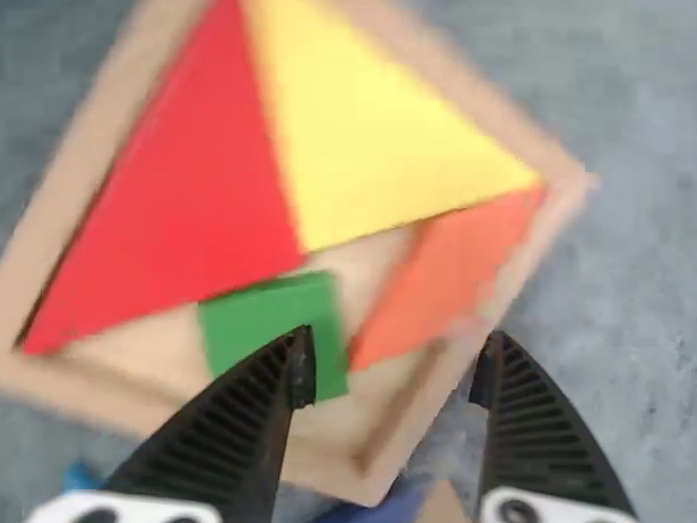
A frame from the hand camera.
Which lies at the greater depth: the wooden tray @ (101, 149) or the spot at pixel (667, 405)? the spot at pixel (667, 405)
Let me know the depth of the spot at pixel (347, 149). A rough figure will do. ~13 cm
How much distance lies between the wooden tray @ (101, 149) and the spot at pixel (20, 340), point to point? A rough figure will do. ~5 cm
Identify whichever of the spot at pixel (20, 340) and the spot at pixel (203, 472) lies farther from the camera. the spot at pixel (20, 340)
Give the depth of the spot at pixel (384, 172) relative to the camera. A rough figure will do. ~14 cm
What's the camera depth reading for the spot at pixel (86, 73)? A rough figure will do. ~12 cm
